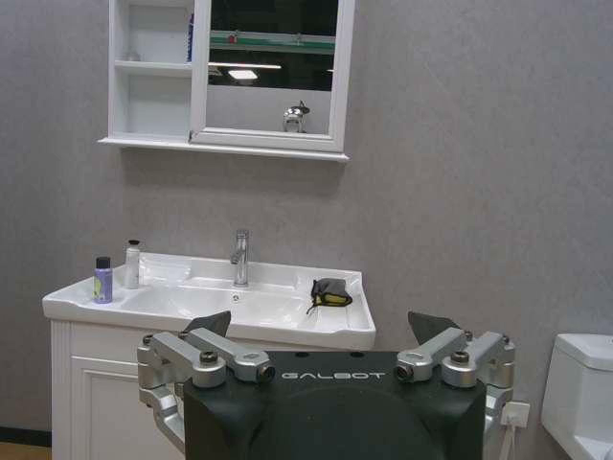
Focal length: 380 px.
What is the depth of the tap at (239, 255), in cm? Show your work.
Actual size ≈ 19.4 cm
Edge pixels: (238, 287), (240, 230)
Size in pixels = √((240 − 238)² + (287 − 230)²) = 57 px
Distance = focal length × actual size ÷ size in pixels = 380 × 19.4 ÷ 57 = 129.3 cm
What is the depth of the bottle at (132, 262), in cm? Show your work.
Actual size ≈ 15.4 cm
Edge pixels: (131, 289), (133, 240)
Size in pixels = √((133 − 131)² + (289 − 240)²) = 49 px
Distance = focal length × actual size ÷ size in pixels = 380 × 15.4 ÷ 49 = 119.4 cm
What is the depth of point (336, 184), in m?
1.267
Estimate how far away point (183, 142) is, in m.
1.181
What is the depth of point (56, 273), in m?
1.387
